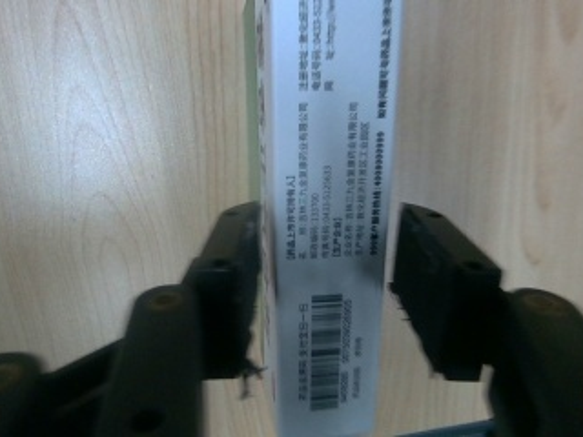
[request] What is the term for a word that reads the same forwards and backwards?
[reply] A palindrome
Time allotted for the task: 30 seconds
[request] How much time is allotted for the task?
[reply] The time allotted for the task is 30 seconds.
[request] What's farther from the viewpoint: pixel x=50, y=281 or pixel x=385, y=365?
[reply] Probably pixel x=385, y=365.
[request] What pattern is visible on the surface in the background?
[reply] The surface has a light wood-grain pattern.
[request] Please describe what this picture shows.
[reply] A black two-fingered gripper is positioned around a long, narrow white box with printed Chinese text, above a light wood-grain surface.
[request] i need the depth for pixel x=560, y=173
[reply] Pixel x=560, y=173 sits about 21 centimetres away.
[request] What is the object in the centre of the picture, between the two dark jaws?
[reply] A narrow printed box
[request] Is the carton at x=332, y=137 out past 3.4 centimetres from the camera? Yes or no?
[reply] Yes.
